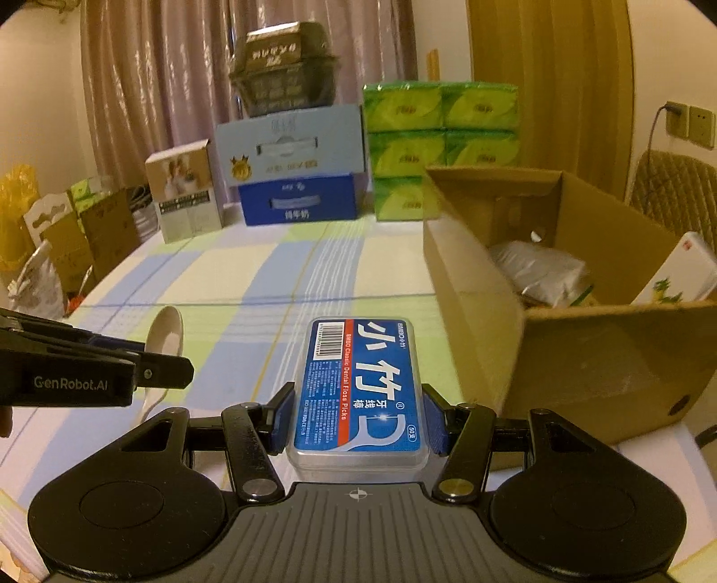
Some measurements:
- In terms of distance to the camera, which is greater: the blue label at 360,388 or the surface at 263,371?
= surface at 263,371
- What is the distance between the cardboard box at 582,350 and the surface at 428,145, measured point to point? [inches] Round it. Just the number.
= 18
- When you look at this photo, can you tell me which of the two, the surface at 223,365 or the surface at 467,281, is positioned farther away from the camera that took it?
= surface at 223,365
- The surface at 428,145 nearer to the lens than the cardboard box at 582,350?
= no
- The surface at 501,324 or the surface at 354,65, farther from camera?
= surface at 354,65
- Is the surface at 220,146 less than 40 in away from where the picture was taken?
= yes
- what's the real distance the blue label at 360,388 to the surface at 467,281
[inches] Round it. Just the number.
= 5
